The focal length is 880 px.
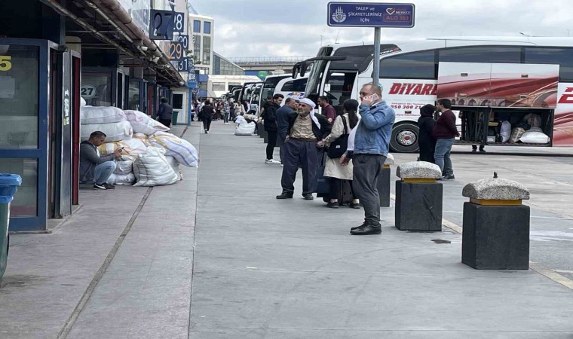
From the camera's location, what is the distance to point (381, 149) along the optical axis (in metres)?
10.1

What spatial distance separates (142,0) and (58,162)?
669 centimetres

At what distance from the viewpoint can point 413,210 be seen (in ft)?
34.7

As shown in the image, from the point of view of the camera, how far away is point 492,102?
29.4 meters

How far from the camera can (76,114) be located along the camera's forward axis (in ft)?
37.8

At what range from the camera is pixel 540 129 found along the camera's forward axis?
29.7 m

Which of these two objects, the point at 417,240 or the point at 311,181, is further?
the point at 311,181

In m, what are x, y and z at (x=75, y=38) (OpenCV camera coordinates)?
(-3.41, -2.11, 14.23)

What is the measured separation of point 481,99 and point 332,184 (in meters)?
17.7

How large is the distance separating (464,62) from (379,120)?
67.1 feet

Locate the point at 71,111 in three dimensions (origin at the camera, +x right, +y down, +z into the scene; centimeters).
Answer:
(-267, -72, 1093)

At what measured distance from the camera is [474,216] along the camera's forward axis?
8125mm

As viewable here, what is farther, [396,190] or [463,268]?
[396,190]

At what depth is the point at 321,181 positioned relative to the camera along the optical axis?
13008mm

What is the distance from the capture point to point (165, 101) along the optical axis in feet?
109

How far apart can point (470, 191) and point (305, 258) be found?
1.68 metres

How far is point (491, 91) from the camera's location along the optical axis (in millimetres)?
29422

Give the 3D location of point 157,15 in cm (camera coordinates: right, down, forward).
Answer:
(-265, -318, 1817)

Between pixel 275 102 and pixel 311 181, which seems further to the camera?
pixel 275 102

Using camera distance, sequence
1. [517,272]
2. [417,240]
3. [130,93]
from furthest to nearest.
[130,93], [417,240], [517,272]

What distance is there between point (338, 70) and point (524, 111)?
6.57 metres

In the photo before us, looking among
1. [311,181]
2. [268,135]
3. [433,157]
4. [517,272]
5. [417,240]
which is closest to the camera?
[517,272]

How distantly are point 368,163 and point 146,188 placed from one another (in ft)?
18.5
